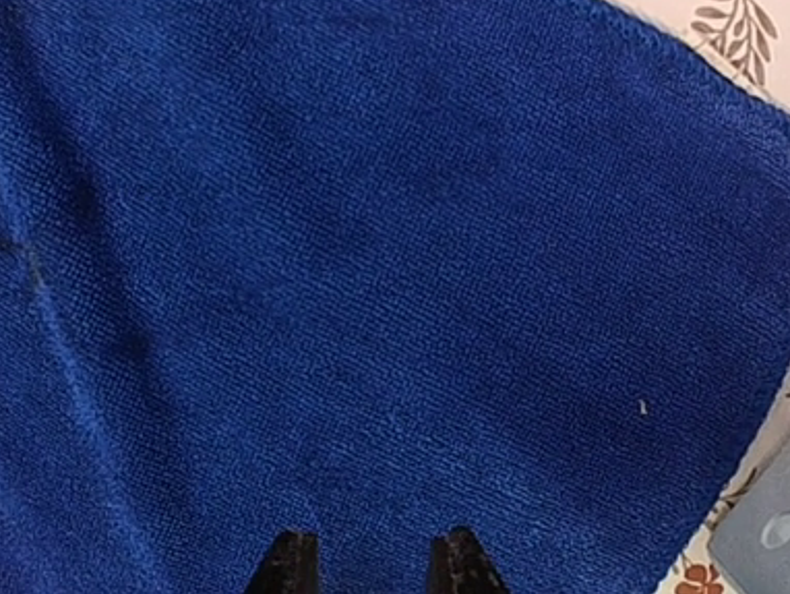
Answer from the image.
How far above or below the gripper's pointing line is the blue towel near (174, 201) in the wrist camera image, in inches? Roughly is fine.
1 in up.
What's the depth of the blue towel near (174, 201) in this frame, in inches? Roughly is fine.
~5 in.
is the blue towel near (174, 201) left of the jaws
Yes.
